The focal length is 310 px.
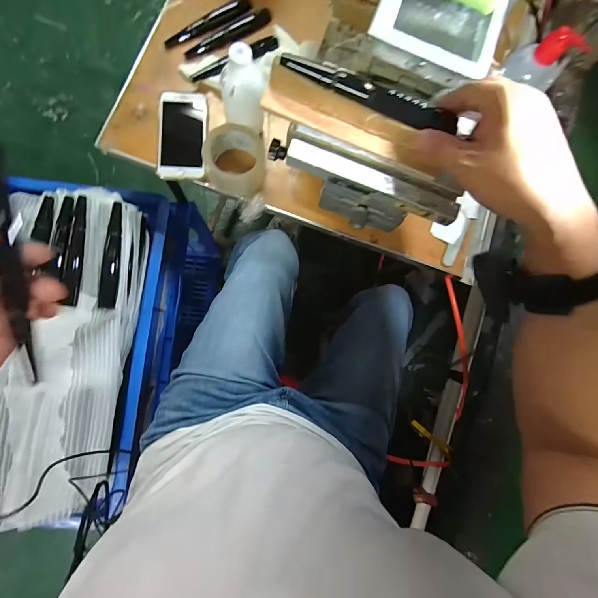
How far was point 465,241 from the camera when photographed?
557 millimetres

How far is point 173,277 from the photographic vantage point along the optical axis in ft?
2.369

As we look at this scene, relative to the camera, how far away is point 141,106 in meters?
0.546

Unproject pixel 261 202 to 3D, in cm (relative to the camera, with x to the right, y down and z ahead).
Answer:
(-6.2, -16.0, 52.0)

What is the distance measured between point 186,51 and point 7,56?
130.6cm

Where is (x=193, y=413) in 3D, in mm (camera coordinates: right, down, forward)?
(-166, 181, 495)

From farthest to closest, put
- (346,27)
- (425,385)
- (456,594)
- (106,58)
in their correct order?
1. (106,58)
2. (425,385)
3. (346,27)
4. (456,594)

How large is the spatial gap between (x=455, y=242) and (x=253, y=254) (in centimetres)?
35.4

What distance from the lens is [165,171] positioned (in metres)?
0.520

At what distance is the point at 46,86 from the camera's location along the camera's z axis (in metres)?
1.231

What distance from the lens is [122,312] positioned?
534 mm

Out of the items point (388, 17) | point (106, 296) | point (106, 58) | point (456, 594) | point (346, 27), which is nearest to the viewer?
point (456, 594)

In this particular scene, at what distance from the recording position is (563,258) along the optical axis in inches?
9.44

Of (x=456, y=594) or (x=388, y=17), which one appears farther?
(x=388, y=17)

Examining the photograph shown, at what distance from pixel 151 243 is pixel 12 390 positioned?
312 millimetres

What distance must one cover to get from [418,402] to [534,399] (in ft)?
3.122

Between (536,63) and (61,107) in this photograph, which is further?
(61,107)

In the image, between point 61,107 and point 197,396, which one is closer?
point 197,396

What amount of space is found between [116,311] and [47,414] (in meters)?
0.177

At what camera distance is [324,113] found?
1.055 feet

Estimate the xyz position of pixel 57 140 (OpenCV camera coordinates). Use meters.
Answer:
(-0.938, -0.618, 1.223)

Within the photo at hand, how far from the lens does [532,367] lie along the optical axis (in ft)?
0.992

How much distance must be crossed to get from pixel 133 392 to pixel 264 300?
29.4 centimetres
